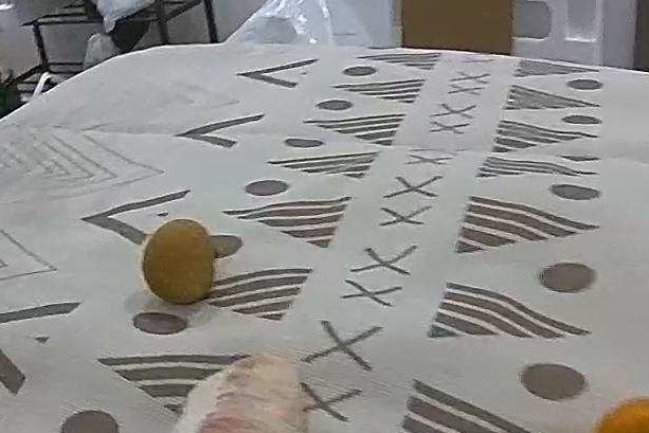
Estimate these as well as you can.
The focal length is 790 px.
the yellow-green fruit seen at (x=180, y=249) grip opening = 2.4 cm
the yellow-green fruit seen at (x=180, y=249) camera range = 26.1 cm
